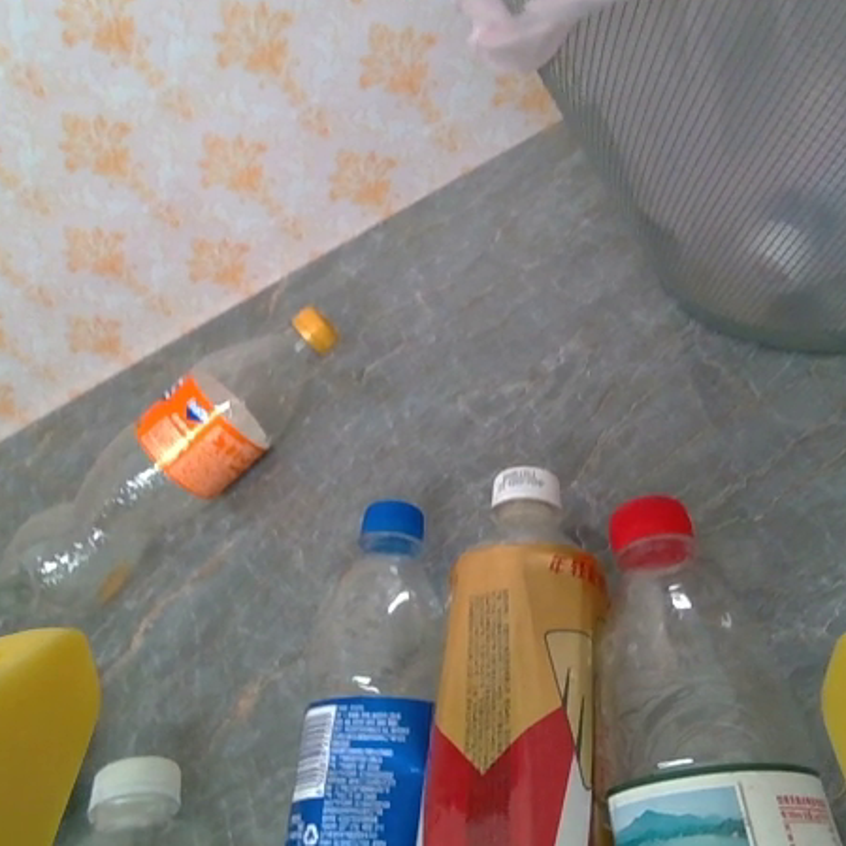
To tow the blue-label bottle located at x=366, y=715 farther from the orange-red bottle located at x=517, y=696, which way should the robot drag it, right or left?
A. left
B. right
Answer: A. left
With x set to the blue-label bottle located at x=366, y=715's center column, would img[:, :x] contain the red-capped bottle located at x=686, y=677's center?
A. no
B. yes
Answer: A. no
If a laser pointer's dot moved from the orange-red bottle located at x=517, y=696 to the red-capped bottle located at x=686, y=677 on a screen displaying this picture, would it travel left or right?
A. left
B. right
Answer: B. right
